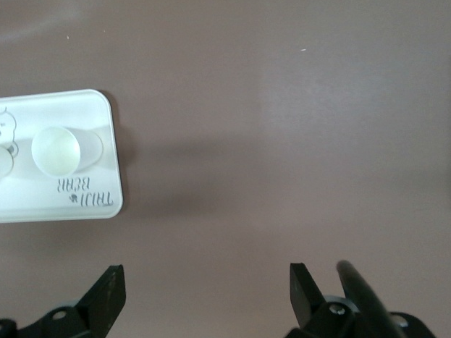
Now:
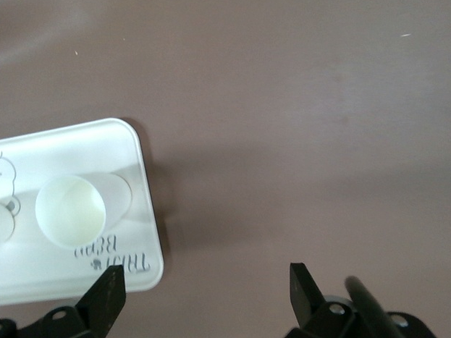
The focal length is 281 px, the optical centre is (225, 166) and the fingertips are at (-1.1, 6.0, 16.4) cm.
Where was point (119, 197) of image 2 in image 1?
[93, 149]
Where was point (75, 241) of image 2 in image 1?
[58, 172]
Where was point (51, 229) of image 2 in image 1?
[41, 163]
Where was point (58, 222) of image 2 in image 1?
[47, 159]
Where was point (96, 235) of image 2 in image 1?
[73, 170]
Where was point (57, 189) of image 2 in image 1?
[49, 135]
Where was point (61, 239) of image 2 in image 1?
[48, 171]
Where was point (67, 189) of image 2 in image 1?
[56, 137]
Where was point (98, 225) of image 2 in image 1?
[75, 163]
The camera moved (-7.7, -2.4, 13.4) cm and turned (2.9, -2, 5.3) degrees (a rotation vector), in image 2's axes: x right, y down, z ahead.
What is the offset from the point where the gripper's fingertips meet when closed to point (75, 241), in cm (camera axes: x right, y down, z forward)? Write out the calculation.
In image 1: (58, 172)
Lens distortion: small
With the camera's turn undone = (58, 172) rotated by (-2.9, 2, -5.3) degrees = (72, 201)
Shift in y = 201 − 241 = -40 px
Pixels from centre = 201 − 166 = 35 px
Depth = (focal length × move down − pixels from centre × move ahead) / shift = (281 × (-2.4) − 35 × 13.4) / (-40) = (-674.4 − 469) / (-40) = -1143.4 / (-40) = 28.6 cm
Right of the camera ≈ -15.5 cm
Down from the camera ≈ 7.7 cm
Offset = (right, down, depth) − fingertips = (-15.5, 7.7, 28.6) − (-1.1, 6.0, 16.4) = (-14.4, 1.7, 12.2) cm
Would closing now pinch that exact spot? no
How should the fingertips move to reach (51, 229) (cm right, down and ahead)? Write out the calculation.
In image 1: (41, 163)
Lens distortion: small
With the camera's turn undone = (41, 163) rotated by (-2.9, 2, -5.3) degrees = (55, 193)
Shift in y = 193 − 229 = -36 px
Pixels from centre = 193 − 166 = 27 px
Depth = (focal length × move down − pixels from centre × move ahead) / shift = (281 × (-2.4) − 27 × 13.4) / (-36) = (-674.4 − 361.8) / (-36) = -1036.2 / (-36) = 28.8 cm
Right of the camera ≈ -18.1 cm
Down from the camera ≈ 6.6 cm
Offset = (right, down, depth) − fingertips = (-18.1, 6.6, 28.8) − (-1.1, 6.0, 16.4) = (-17.0, 0.6, 12.4) cm
Would closing now pinch that exact spot? no
